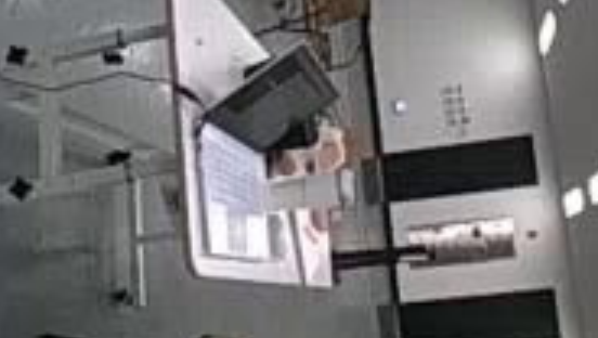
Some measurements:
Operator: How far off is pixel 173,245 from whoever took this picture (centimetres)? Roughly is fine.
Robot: 288 centimetres
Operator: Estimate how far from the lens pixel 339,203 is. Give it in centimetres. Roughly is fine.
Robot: 168 centimetres
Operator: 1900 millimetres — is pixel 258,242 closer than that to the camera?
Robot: yes
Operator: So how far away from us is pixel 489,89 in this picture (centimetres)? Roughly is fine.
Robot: 859 centimetres
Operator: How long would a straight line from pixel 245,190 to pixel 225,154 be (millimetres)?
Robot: 120 millimetres
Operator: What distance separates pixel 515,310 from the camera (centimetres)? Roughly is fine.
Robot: 922 centimetres
